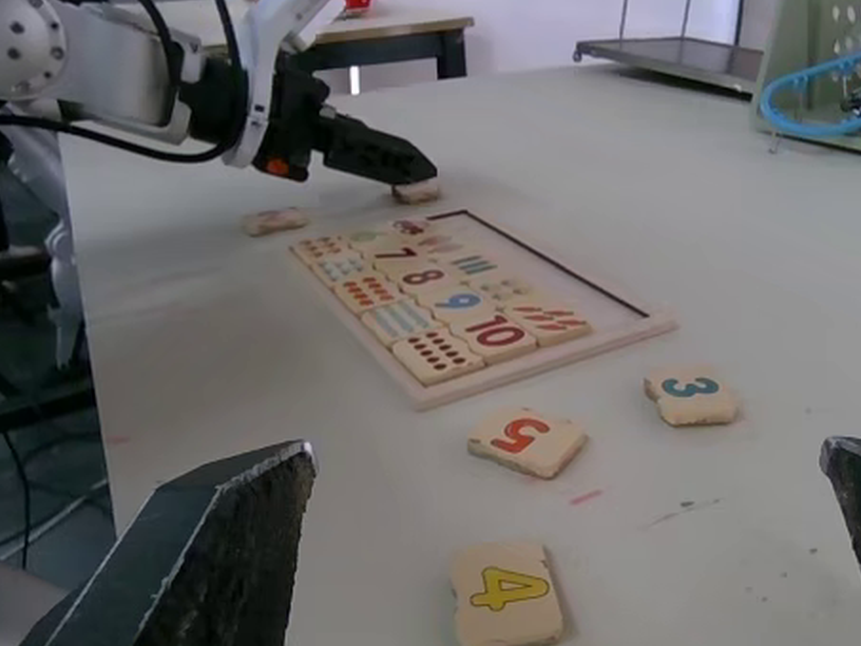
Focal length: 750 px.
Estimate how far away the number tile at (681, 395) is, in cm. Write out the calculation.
Actual size ≈ 3.2 cm
Edge pixels: (647, 395), (734, 395)
Size in the image = 734 - 647 = 87 px
Distance from the camera = focal length × actual size / size in the image = 750 × 3.2 / 87 = 27.6 cm
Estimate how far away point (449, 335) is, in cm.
32.0
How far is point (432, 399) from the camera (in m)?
0.283
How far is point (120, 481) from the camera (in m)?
0.251
